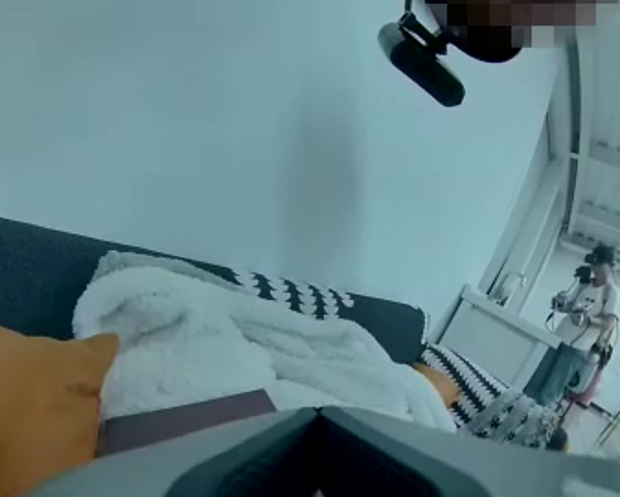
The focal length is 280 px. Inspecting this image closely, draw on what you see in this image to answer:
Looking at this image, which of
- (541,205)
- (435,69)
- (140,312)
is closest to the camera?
(435,69)

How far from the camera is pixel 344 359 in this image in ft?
1.284

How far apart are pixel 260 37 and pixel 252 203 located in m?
0.254

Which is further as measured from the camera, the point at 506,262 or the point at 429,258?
the point at 506,262

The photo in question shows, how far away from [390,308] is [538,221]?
2659mm

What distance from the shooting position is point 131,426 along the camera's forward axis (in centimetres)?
18.9

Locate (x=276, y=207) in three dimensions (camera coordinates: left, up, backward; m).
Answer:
(0.057, 0.071, -0.475)

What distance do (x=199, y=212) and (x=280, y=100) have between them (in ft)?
0.703

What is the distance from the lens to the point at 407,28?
203mm

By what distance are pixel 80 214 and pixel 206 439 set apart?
14.17 inches

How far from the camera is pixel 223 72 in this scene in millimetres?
348

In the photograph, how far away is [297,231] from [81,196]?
1.139 feet

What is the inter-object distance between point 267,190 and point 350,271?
30.0cm

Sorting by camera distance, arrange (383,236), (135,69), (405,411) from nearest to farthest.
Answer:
(135,69), (405,411), (383,236)

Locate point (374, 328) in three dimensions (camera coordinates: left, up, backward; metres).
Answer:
(-0.158, -0.195, -0.654)

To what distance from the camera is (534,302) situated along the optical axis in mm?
3533

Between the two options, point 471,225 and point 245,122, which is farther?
point 471,225

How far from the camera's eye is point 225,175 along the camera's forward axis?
40.3 centimetres

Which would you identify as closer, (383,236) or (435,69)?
(435,69)

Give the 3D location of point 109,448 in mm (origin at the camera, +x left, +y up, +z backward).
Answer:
(161, -157, -162)

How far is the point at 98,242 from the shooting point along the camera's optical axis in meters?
0.307

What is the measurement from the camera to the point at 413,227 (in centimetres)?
75.7

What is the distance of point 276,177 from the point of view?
45.6 centimetres
